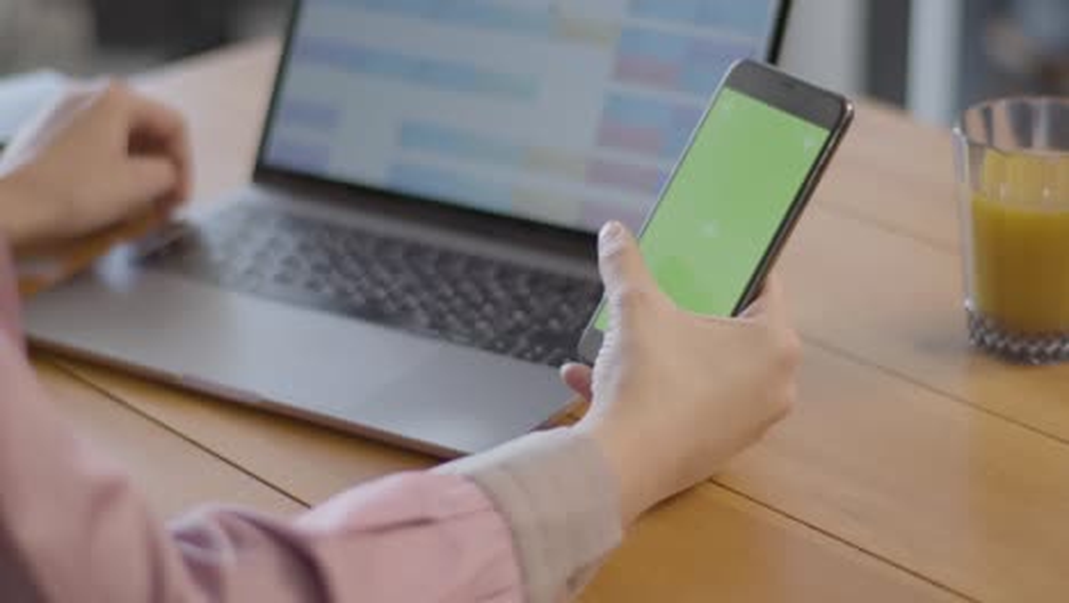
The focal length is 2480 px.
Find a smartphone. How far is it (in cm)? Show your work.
Pixel: (736, 193)
Edge pixels: (592, 359), (807, 83)
Span in pixels = sqrt((807 - 592)^2 + (359 - 83)^2) = 350 px
Actual span: about 15.5 cm
Depth = focal length * actual span / span in pixels = 2480 * 15.5 / 350 = 109.8 cm
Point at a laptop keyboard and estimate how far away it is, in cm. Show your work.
Pixel: (387, 279)
Edge pixels: (154, 252), (583, 320)
Span in pixels = sqrt((583 - 154)^2 + (320 - 252)^2) = 434 px
Actual span: about 21.5 cm
Depth = focal length * actual span / span in pixels = 2480 * 21.5 / 434 = 122.9 cm
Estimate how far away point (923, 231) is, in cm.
128.1
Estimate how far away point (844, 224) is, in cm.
129.6
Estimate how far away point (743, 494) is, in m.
1.07
